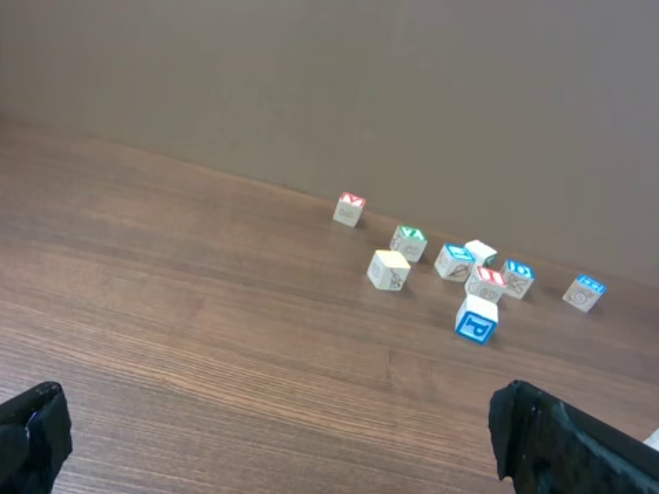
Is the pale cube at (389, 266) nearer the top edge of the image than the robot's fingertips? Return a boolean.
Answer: True.
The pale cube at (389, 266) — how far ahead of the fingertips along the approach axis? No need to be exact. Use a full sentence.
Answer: Looking down the gripper's axis, the fingertips are behind the pale cube at (389, 266) by 13in.
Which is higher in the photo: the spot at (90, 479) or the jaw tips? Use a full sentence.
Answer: The jaw tips are higher in the photo.
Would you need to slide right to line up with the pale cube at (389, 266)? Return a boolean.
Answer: True
